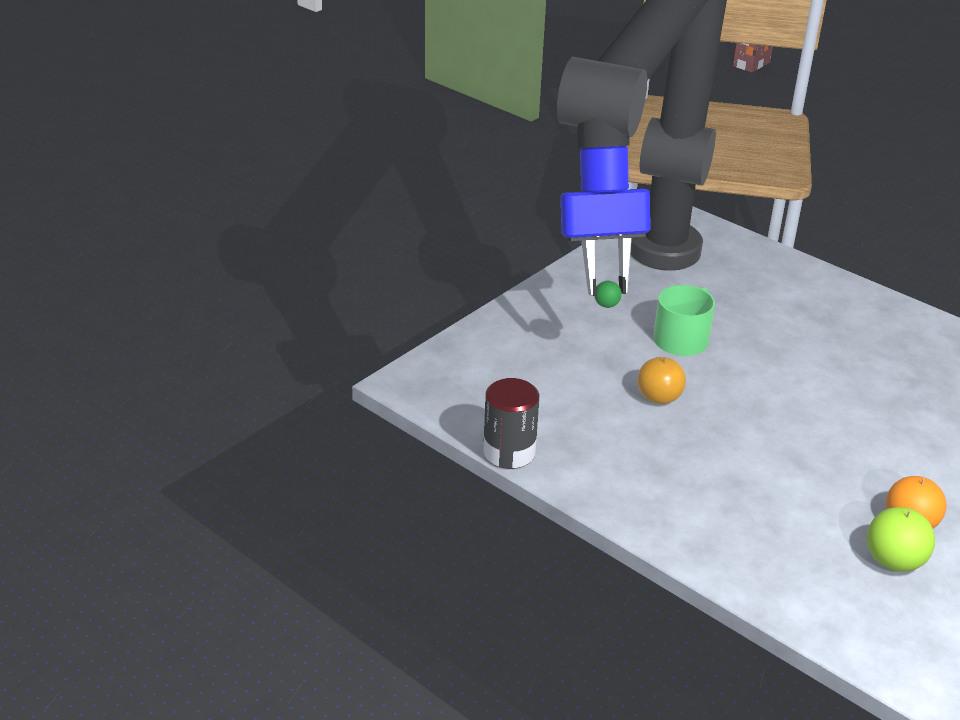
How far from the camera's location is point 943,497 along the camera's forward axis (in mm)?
1745

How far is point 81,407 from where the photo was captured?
297.4 centimetres

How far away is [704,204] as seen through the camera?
380.4 cm

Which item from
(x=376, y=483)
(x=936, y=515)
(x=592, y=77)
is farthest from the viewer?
(x=376, y=483)

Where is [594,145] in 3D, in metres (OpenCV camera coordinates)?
(0.161, -0.302, 1.866)

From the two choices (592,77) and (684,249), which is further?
(684,249)

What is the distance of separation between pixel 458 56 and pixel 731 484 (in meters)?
2.73

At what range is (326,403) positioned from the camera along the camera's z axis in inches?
118.60

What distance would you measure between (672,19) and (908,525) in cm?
80.3

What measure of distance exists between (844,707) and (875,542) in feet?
2.57

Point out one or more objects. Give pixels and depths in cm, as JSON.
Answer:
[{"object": "can", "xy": [510, 423], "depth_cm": 180.0}, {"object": "ball", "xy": [608, 294], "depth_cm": 191.5}]

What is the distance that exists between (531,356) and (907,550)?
25.89 inches

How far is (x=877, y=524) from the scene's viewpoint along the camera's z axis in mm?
1694

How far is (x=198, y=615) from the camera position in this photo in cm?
248.6

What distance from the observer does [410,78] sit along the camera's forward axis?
174.57 inches

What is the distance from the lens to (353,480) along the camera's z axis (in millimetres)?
2804

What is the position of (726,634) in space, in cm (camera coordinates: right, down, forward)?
(46.3, 51.5, 248.7)

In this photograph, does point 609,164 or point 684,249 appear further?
point 684,249
